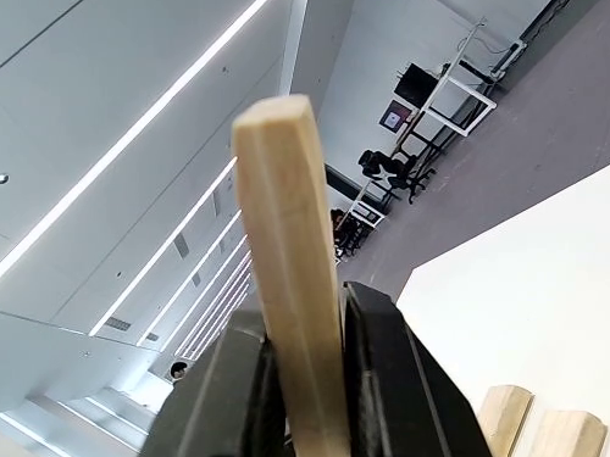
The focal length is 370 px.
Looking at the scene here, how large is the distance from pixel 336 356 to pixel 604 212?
417 millimetres

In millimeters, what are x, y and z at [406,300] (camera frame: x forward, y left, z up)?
(755, -214, -151)

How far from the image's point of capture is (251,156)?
0.205ft

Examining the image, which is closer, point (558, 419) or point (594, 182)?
point (558, 419)

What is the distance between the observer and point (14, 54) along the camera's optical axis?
1.817 meters

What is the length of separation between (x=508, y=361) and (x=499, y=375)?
1.7 centimetres

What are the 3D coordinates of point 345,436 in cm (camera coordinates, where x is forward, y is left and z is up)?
(7.4, -0.9, -4.4)

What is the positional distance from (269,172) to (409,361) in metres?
0.042

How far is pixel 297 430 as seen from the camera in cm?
7.5

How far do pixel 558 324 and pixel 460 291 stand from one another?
228 mm

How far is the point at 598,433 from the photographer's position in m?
0.223

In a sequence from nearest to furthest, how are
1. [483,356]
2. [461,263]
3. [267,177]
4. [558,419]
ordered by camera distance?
[267,177] → [558,419] → [483,356] → [461,263]

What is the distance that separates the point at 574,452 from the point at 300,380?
0.839 ft

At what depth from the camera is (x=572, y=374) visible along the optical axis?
0.903 feet

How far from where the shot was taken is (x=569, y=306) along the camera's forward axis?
12.89 inches

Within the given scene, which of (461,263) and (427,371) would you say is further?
(461,263)

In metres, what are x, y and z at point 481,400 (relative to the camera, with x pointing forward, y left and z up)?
(0.349, -0.177, -0.172)

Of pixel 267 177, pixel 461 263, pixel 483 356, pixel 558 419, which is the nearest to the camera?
pixel 267 177

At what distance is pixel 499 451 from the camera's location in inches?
11.18

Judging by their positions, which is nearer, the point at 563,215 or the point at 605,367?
the point at 605,367

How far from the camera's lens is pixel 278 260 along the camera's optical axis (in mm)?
66

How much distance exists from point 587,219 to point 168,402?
0.456 m

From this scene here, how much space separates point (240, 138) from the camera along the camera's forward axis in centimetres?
6.2
